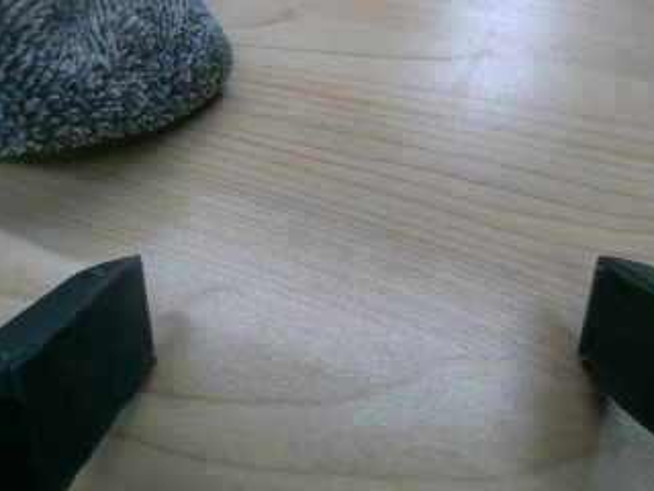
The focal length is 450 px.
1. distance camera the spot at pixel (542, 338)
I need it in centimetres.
about 9.8cm
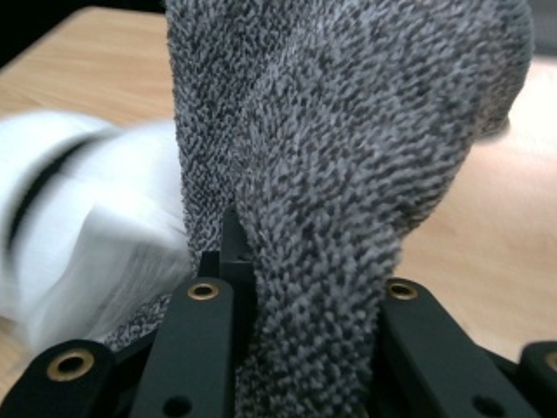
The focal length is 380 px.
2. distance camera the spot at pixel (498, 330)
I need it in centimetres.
about 21.2cm
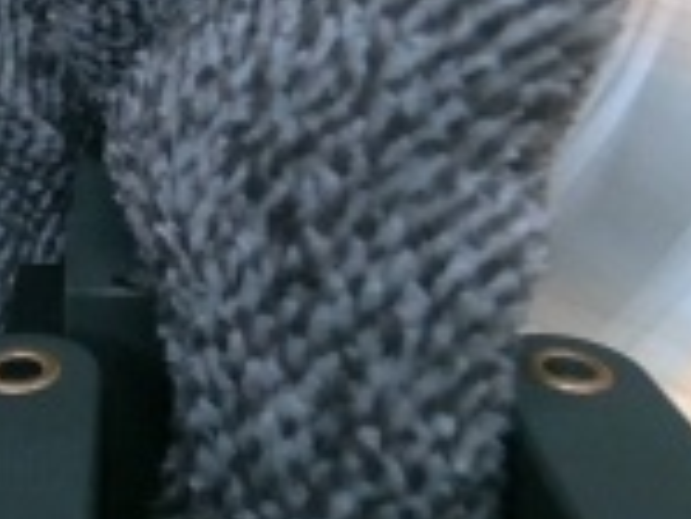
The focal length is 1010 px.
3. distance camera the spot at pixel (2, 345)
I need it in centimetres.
about 7.6cm
